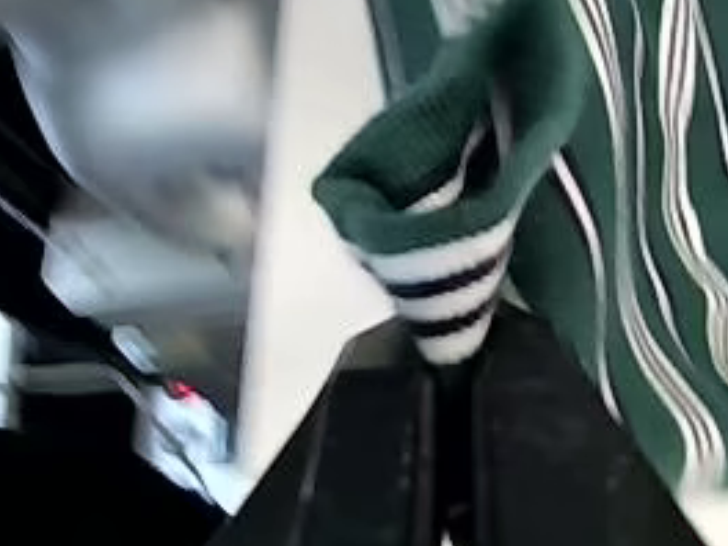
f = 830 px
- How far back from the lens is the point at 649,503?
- 2.5 inches
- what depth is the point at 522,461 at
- 2.6 inches
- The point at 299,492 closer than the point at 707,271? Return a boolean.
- true
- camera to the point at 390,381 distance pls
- 2.9 inches
